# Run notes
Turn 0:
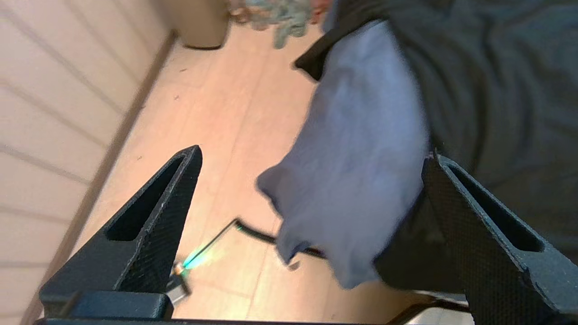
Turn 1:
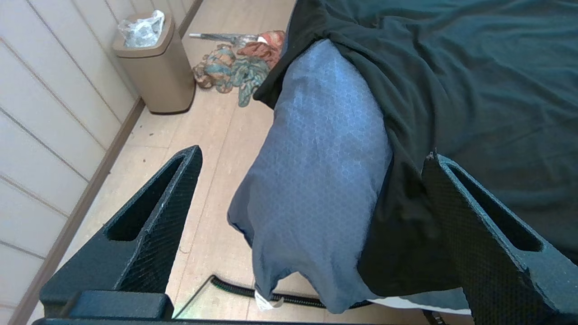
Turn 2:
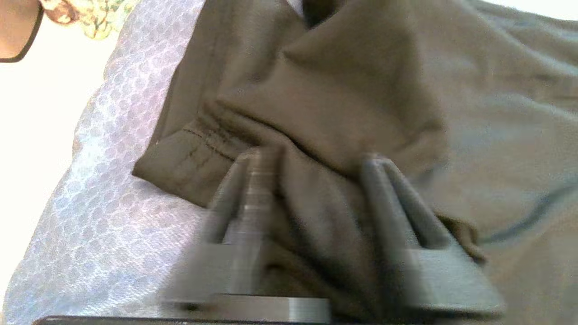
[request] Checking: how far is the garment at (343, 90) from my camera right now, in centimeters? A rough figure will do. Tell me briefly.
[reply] Roughly 12 cm.
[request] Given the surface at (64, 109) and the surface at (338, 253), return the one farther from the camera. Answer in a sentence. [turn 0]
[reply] The surface at (64, 109) is further away.
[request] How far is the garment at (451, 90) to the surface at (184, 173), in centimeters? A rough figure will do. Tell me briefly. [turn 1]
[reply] Best guess: 35 cm.
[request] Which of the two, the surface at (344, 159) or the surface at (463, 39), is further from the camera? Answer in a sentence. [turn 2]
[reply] That's the surface at (463, 39).
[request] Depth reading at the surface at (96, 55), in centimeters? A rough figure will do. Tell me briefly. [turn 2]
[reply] Somewhere near 73 cm.
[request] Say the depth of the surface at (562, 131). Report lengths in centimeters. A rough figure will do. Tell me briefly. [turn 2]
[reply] Approximately 14 cm.
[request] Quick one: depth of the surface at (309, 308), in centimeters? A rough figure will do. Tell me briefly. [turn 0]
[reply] 80 cm, roughly.
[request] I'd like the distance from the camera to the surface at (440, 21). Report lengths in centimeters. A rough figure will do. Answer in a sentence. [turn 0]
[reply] Its depth is about 37 cm.
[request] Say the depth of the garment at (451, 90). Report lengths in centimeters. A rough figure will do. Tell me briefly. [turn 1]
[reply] Close to 35 cm.
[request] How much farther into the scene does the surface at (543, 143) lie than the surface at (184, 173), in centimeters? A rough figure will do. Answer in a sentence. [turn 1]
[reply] That's about 21 cm.
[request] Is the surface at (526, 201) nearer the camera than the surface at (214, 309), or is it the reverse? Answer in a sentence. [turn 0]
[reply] That would be the surface at (526, 201).
